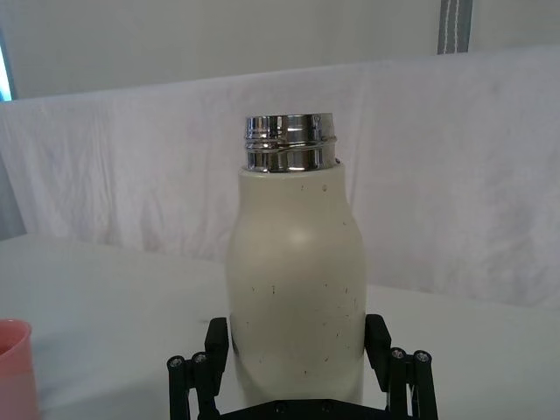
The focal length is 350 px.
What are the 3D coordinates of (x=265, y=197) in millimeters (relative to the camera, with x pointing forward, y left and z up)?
(152, 8, 8)

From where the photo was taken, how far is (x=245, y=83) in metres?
0.557

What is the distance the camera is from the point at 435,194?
474 mm

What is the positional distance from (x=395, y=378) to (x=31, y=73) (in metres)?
1.384

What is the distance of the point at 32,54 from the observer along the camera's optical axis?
107.5 centimetres

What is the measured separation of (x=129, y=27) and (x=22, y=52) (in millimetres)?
460

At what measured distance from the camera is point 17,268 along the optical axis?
0.587 metres

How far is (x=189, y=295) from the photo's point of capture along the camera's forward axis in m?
0.473

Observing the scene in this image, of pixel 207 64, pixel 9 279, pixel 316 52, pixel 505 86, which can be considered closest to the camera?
pixel 505 86

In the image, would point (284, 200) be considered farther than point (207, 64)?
No

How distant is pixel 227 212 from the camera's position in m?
0.627

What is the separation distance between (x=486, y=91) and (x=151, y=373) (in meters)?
0.494

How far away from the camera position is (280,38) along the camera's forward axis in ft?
2.510

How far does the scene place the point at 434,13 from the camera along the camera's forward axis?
2.048 feet

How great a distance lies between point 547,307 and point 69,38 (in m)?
1.289

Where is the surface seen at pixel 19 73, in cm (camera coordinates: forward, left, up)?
(112.0, 86.3, 46.5)

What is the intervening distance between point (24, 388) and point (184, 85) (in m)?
0.511

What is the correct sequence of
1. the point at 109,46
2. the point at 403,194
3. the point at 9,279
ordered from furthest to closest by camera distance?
the point at 109,46
the point at 9,279
the point at 403,194

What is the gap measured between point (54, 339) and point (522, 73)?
620mm

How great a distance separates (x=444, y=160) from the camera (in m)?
0.460

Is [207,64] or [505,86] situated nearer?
[505,86]

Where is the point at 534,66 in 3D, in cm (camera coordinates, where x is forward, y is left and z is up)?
(40.0, -29.4, 17.5)

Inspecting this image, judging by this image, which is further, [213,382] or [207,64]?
[207,64]
